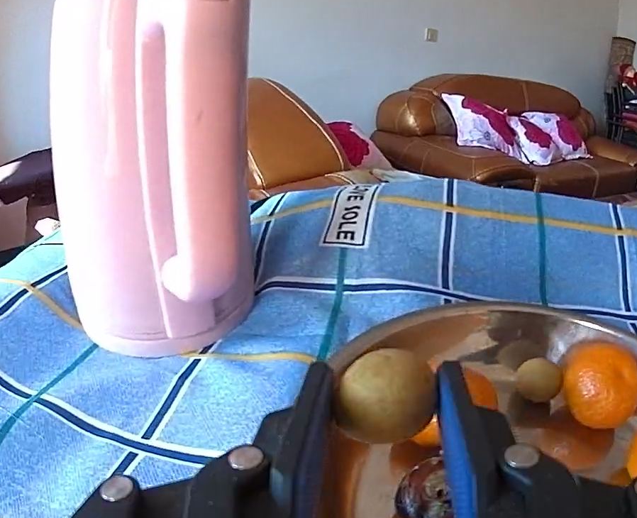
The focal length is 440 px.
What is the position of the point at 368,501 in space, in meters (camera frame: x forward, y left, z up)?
(0.167, -0.019, -0.105)

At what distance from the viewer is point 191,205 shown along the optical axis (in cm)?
17.3

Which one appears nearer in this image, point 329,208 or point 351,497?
point 351,497

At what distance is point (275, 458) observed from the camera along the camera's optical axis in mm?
81

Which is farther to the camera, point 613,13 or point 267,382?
point 613,13

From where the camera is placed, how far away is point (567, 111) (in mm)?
2915

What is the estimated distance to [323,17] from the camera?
222.2 centimetres

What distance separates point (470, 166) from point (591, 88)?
266.3 cm

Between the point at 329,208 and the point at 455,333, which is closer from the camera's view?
the point at 455,333

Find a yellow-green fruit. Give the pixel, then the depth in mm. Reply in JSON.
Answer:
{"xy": [384, 394], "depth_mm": 105}

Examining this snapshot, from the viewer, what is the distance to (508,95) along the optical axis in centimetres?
266.2

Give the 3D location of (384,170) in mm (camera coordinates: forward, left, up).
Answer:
(1758, -266, 366)

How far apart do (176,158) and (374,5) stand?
8.674 feet

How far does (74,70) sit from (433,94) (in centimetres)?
255.4

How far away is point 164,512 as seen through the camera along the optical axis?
7.0 cm

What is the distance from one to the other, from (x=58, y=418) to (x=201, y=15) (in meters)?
0.209

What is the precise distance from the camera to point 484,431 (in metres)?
0.083

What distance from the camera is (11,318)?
251mm
